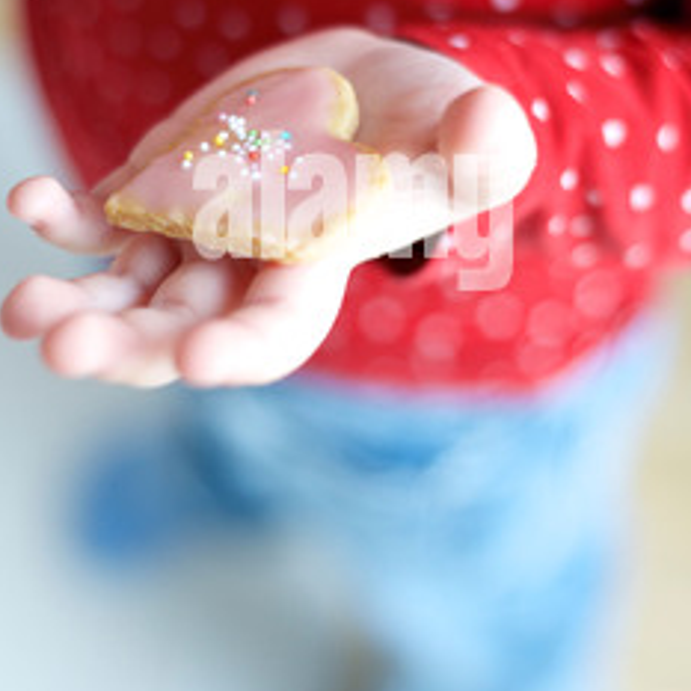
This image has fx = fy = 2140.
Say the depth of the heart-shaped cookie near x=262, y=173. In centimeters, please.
about 43.5 cm
